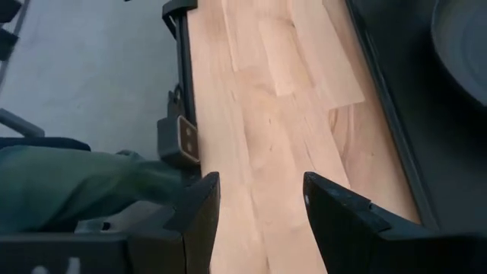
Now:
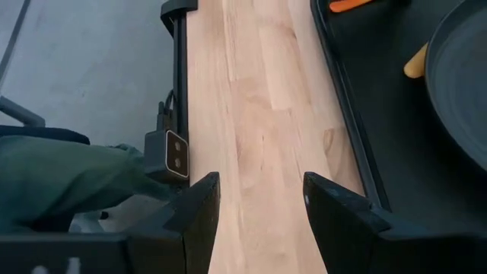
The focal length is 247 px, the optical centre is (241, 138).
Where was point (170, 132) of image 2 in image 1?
[181, 118]
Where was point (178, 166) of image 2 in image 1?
[190, 150]
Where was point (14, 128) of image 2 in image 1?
[14, 139]
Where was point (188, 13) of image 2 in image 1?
[188, 12]
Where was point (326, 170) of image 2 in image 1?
[333, 147]
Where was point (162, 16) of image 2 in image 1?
[164, 16]
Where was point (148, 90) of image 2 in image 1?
[145, 99]
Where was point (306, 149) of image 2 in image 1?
[312, 129]
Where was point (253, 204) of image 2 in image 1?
[265, 183]
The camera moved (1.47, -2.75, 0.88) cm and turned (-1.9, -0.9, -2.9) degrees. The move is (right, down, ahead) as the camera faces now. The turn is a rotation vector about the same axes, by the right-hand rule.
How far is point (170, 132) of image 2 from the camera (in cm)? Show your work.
Match in image 1: (181, 118)
Lens distortion: small
Without the rotation = (181, 118) rotated by (1.9, 0.9, 2.9) degrees = (186, 107)
Disparity in y = 107 − 132 = -25 px
Pixels from centre = 107 − 138 = -31 px
Depth = (focal length × move down − pixels from centre × move ahead) ÷ disparity = (247 × (-2.75) − (-31) × 0.88) ÷ (-25) = (-679.25 − (-27.28)) ÷ (-25) = -651.97 ÷ (-25) = 26.1 cm
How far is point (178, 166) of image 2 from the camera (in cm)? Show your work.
Match in image 1: (190, 150)
Lens distortion: small
Without the rotation = (190, 150) rotated by (1.9, 0.9, 2.9) degrees = (194, 139)
Disparity in y = 139 − 166 = -27 px
Pixels from centre = 139 − 138 = 1 px
Depth = (focal length × move down − pixels from centre × move ahead) ÷ disparity = (247 × (-2.75) − 1 × 0.88) ÷ (-27) = (-679.25 − 0.88) ÷ (-27) = -680.13 ÷ (-27) = 25.2 cm
